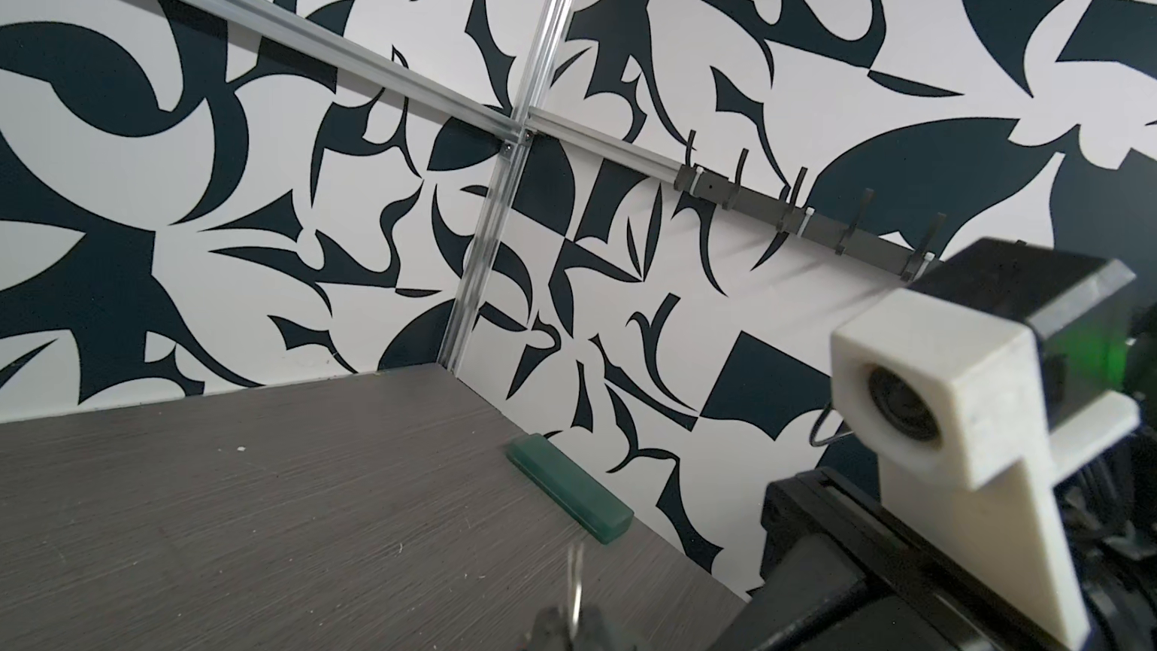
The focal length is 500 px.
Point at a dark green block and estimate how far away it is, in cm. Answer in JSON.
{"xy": [559, 476], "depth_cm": 70.9}
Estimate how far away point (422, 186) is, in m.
0.78
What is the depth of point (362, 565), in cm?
48.8
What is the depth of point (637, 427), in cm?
81.1
